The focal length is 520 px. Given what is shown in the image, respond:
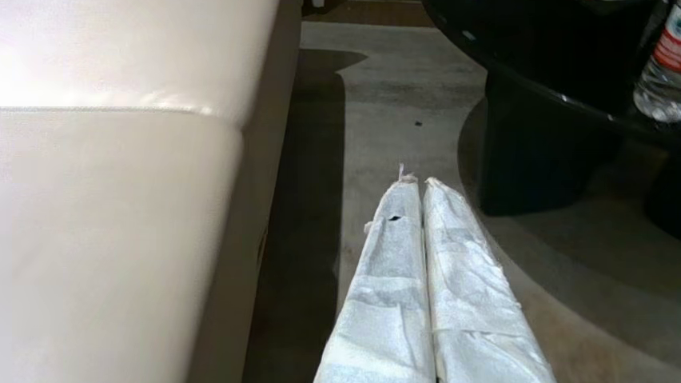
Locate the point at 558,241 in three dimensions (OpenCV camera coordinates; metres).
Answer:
(0.458, 0.106, 1.058)

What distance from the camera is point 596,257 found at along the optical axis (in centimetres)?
102.8

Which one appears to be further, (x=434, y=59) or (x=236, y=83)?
(x=434, y=59)

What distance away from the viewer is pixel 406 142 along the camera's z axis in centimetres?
131.2

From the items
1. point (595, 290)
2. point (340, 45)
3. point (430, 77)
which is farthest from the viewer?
point (340, 45)

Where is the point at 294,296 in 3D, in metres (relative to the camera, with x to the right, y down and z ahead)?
(-0.084, 0.193, 0.946)

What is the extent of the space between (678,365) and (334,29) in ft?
4.679

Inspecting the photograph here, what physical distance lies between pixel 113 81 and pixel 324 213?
0.552 m

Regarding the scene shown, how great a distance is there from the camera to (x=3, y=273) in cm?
40.9

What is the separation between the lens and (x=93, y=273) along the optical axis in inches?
16.20

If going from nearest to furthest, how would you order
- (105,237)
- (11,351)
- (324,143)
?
(11,351) → (105,237) → (324,143)

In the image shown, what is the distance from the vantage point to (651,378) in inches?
32.30

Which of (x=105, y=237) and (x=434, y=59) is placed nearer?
(x=105, y=237)

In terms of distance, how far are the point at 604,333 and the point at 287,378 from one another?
22.30 inches

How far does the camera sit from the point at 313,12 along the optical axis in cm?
191.5

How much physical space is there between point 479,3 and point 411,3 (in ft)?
3.904

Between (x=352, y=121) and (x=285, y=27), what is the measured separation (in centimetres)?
44.5

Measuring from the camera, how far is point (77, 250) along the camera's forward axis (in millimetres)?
429

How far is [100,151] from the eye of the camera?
53.6 centimetres

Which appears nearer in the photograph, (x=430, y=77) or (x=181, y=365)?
(x=181, y=365)

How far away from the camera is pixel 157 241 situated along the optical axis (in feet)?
1.452

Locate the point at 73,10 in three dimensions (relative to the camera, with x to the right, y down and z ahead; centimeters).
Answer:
(-38.2, -25.8, 77.8)

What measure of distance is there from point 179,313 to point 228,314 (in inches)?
5.31
